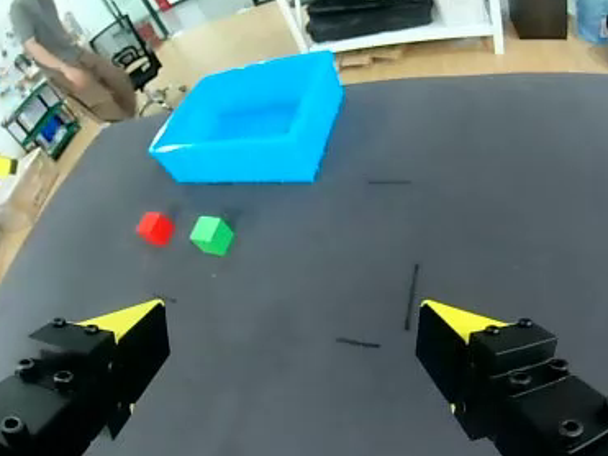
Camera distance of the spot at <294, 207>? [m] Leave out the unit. 0.37
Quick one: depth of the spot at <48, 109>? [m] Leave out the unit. 3.31
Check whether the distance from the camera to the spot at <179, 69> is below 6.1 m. Yes.
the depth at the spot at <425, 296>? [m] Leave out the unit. 0.26
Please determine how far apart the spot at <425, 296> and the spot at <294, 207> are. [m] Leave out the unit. 0.17
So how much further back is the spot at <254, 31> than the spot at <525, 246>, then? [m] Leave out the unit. 2.41
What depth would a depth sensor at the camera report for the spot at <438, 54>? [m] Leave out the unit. 1.58
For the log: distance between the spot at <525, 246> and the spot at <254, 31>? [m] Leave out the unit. 3.02
